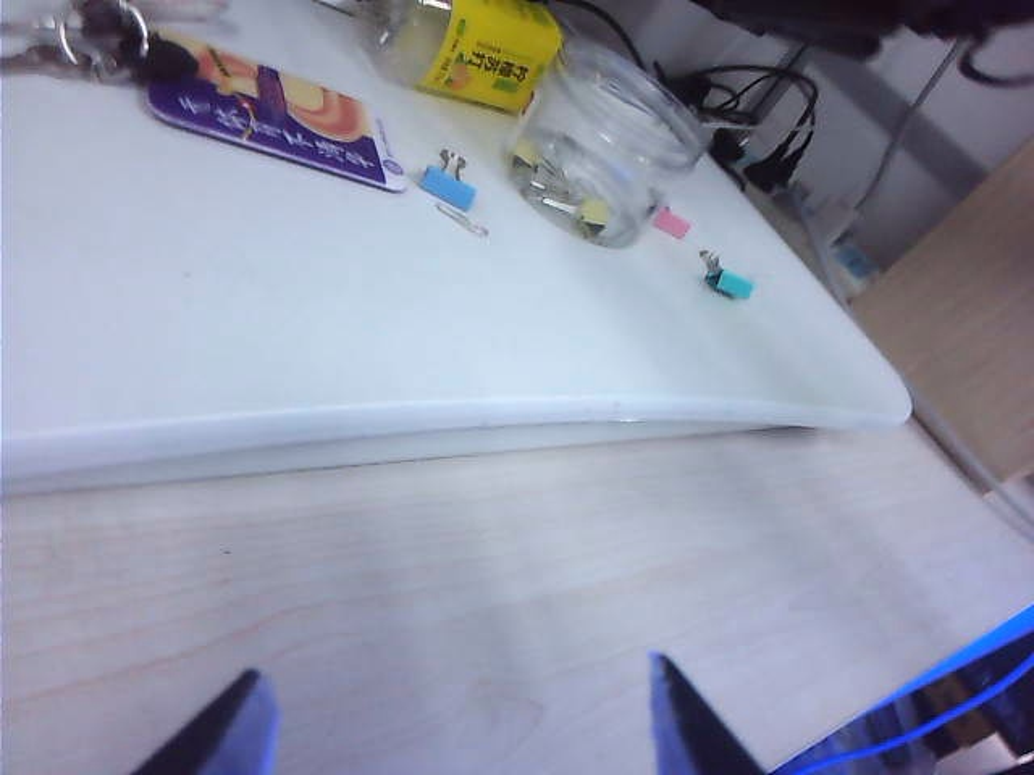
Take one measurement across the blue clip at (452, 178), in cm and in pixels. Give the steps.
Physical span ≈ 2.4 cm
Endpoints: (429, 167), (475, 190)
Apparent span = √((475 − 429)² + (190 − 167)²) = 51 px
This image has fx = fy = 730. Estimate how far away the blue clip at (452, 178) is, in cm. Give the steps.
Depth = focal length × physical span ÷ apparent span = 730 × 2.4 ÷ 51 = 34.4 cm
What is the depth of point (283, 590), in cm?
25.1
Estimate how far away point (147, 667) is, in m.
0.21
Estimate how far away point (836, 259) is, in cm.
72.0
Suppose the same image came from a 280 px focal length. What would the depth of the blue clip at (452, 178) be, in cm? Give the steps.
Depth = focal length × physical span ÷ apparent span = 280 × 2.4 ÷ 51 = 13.2 cm
